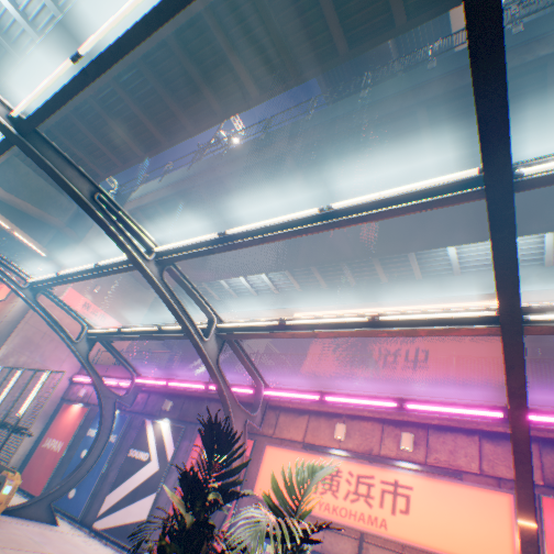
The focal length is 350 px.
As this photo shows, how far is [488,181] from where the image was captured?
4.51m

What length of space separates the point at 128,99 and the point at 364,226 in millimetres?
11364

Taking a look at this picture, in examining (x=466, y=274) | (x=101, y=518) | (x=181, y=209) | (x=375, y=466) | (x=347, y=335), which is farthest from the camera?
(x=181, y=209)

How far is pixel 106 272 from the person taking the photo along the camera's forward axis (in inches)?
384

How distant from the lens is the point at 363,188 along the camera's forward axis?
15870 mm

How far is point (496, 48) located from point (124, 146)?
17.7 meters

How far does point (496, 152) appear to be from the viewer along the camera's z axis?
4.27 metres

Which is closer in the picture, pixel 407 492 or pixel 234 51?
pixel 407 492

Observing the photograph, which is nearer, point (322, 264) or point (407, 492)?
point (407, 492)

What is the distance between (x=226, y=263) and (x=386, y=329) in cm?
1386

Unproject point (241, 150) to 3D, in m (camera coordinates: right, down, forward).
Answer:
(-1.84, -6.27, 18.13)

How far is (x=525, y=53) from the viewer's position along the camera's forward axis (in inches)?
451

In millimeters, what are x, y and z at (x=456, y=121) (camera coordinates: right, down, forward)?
(6202, -5331, 13104)

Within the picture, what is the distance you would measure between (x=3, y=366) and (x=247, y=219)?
560 inches

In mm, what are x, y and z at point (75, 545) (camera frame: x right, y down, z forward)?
(-6292, 8385, 9969)

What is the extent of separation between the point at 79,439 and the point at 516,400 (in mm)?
18305

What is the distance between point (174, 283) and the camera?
23643 millimetres

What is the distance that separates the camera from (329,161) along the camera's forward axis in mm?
15149

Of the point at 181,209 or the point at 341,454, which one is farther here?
the point at 181,209

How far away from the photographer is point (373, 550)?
27.3 ft

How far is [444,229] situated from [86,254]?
20.2 metres

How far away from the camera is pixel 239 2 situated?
1191 centimetres

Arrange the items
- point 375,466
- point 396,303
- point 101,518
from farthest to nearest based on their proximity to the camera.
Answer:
point 396,303, point 101,518, point 375,466
